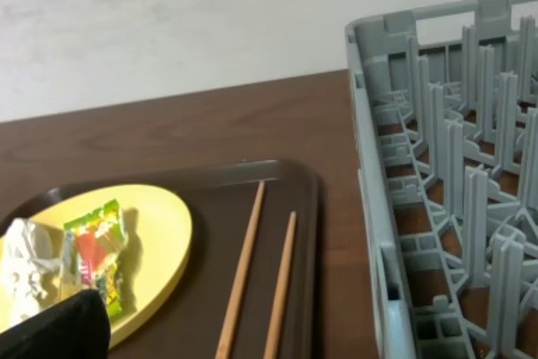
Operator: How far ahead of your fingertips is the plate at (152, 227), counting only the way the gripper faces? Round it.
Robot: about 10 inches
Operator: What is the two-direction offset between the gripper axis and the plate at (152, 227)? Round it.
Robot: 6 inches left / 5 inches down
